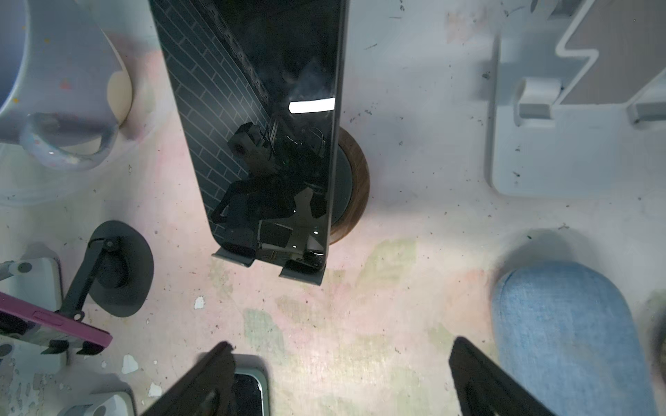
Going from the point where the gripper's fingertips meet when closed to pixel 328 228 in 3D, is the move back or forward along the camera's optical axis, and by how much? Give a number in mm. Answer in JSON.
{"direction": "forward", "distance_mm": 25}

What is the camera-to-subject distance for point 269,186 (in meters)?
0.113

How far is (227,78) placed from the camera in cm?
9.0

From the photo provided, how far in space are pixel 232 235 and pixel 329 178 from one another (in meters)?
0.071

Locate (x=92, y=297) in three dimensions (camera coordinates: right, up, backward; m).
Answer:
(-0.244, -0.074, -0.232)

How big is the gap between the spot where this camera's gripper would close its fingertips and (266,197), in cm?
7.3

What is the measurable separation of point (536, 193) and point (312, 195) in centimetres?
14.4

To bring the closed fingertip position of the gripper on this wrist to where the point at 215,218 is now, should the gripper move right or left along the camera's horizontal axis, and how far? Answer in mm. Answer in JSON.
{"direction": "left", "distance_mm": 68}

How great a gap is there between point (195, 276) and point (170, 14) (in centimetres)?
18.4

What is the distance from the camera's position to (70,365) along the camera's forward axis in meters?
0.240

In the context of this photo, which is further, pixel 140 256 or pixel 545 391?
pixel 140 256

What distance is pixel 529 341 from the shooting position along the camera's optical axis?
133mm

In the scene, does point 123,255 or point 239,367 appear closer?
point 239,367

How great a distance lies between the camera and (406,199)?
0.562 ft

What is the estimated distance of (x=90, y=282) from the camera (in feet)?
0.658

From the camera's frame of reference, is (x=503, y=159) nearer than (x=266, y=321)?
Yes

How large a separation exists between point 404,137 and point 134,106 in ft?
0.816

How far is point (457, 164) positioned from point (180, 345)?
0.893ft

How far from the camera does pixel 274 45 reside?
0.262 feet

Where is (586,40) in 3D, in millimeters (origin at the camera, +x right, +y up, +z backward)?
(98, 66, -93)

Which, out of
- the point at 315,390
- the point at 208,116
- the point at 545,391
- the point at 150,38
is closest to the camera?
the point at 208,116

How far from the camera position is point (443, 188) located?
16.6 cm

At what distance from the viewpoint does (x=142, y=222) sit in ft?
0.720

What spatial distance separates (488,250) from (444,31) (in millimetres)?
146

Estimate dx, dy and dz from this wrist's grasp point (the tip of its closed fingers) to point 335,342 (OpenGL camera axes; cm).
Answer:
(-0.1, -4.0, -8.9)

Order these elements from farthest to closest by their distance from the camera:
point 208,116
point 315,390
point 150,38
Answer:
point 150,38 > point 315,390 > point 208,116

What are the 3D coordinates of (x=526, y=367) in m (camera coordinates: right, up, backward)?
(0.108, -0.080, -0.135)
